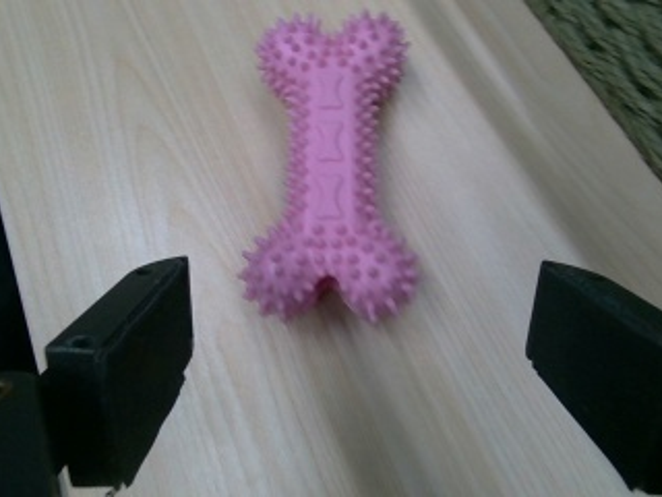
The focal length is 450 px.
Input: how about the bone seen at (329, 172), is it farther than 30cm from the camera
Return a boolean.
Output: False
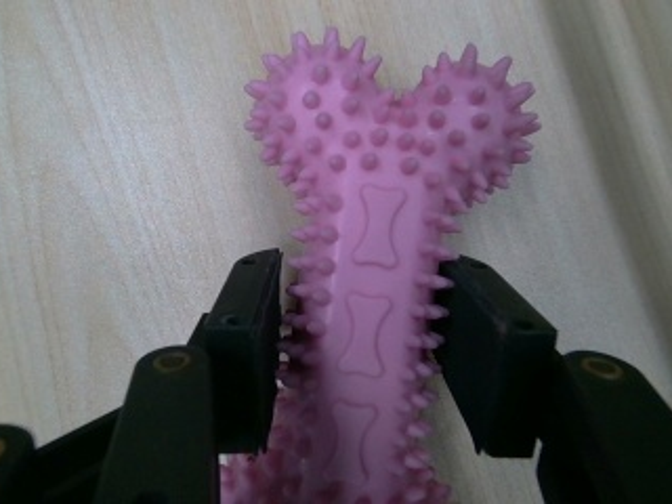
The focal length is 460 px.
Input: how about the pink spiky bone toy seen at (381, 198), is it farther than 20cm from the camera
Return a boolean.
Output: False
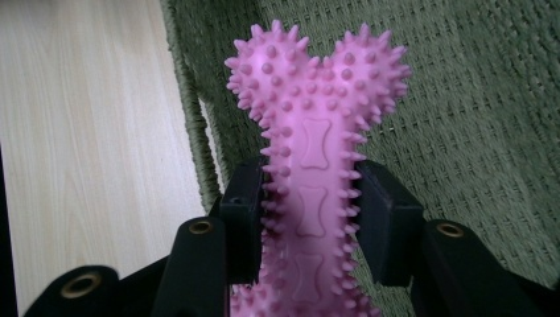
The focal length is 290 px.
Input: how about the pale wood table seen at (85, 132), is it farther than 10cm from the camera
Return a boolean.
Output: True
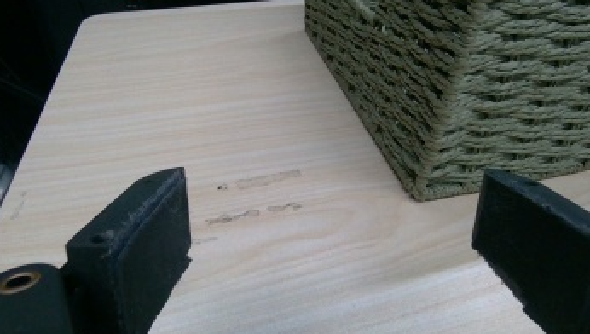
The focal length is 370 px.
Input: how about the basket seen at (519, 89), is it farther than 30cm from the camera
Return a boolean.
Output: False
